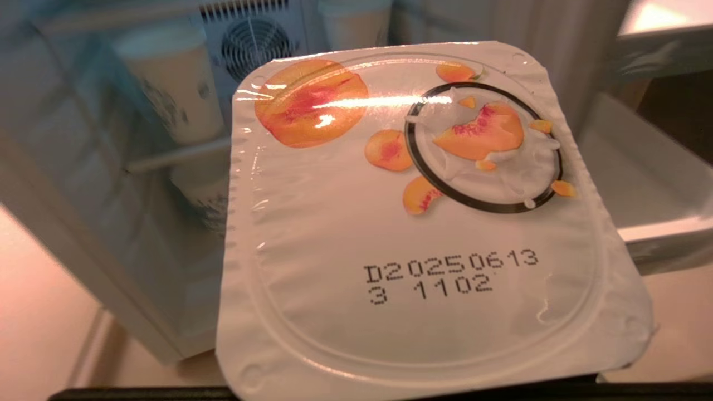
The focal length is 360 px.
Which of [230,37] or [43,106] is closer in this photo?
[43,106]

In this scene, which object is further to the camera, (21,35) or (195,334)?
(195,334)

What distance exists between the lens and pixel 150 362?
40.3cm

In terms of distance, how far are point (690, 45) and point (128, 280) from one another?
1.940ft

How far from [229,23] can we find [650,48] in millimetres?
436

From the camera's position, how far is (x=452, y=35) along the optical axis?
29.1cm

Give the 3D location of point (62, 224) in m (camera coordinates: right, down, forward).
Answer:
(-0.199, 0.015, 0.245)

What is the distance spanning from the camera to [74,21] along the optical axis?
0.281 meters

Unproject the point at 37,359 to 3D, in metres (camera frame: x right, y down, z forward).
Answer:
(-0.363, 0.178, 0.415)

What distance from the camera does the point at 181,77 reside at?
30.6 centimetres

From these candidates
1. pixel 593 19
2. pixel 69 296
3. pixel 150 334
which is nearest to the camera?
pixel 593 19

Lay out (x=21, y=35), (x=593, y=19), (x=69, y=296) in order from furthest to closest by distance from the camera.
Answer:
(x=69, y=296) → (x=21, y=35) → (x=593, y=19)

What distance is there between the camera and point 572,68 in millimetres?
209

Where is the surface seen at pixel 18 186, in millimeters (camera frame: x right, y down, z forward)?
(-202, -10, 216)

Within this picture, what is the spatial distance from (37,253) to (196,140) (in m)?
0.394

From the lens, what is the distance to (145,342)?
334mm

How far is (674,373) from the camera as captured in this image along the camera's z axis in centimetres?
36.5

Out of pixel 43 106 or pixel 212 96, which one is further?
pixel 212 96

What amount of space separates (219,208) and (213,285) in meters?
0.088

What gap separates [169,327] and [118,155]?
168mm

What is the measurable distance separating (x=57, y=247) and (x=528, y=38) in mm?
335

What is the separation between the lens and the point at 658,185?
54.7 cm

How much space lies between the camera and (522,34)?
225 mm
